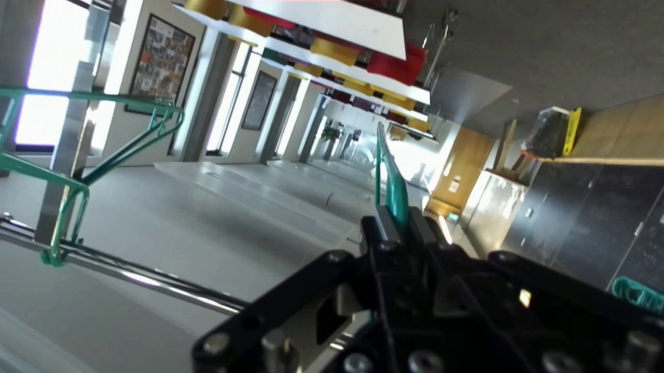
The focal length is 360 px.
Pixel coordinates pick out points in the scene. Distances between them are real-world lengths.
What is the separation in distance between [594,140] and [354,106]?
4.642 m

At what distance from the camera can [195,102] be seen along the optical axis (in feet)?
18.644

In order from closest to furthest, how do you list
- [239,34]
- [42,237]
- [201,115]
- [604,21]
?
[42,237]
[604,21]
[239,34]
[201,115]

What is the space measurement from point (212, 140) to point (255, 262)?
156.16 inches

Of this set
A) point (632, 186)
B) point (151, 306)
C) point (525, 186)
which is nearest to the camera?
point (151, 306)

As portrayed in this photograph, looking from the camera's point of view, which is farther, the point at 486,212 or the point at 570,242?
the point at 486,212

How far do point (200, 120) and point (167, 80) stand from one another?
960 millimetres

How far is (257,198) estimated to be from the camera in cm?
420.4

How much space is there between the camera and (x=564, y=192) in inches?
170.63

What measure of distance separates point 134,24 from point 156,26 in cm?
32.7

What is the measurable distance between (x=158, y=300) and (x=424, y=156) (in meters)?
7.115

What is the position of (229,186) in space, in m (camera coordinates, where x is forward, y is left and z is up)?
(4.252, 1.169, -0.002)

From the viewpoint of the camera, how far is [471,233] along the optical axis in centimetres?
864.5

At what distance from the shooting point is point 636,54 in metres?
2.743

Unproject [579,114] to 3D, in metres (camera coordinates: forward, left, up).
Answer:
(4.617, -3.288, 0.935)

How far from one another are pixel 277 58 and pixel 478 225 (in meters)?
6.109

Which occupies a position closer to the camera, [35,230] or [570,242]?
[35,230]

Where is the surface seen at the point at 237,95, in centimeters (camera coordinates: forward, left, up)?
(697.4, 175.4, 179.1)

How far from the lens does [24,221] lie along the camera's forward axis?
277.1 cm

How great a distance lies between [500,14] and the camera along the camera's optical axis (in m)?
2.948

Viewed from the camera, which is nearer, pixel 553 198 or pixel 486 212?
pixel 553 198

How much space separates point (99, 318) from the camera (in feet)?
4.908

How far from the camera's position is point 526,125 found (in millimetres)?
6808
